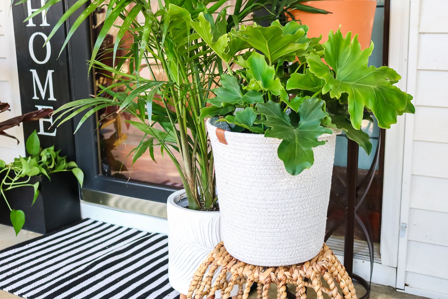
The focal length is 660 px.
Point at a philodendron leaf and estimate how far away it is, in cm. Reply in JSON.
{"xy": [358, 80], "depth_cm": 123.0}
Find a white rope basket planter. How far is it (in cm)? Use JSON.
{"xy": [270, 199], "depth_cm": 129.8}
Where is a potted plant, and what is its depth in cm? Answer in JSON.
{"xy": [288, 133], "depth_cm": 120.6}
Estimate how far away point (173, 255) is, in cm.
167.5
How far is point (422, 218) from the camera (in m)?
1.755
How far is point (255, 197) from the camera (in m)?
1.308
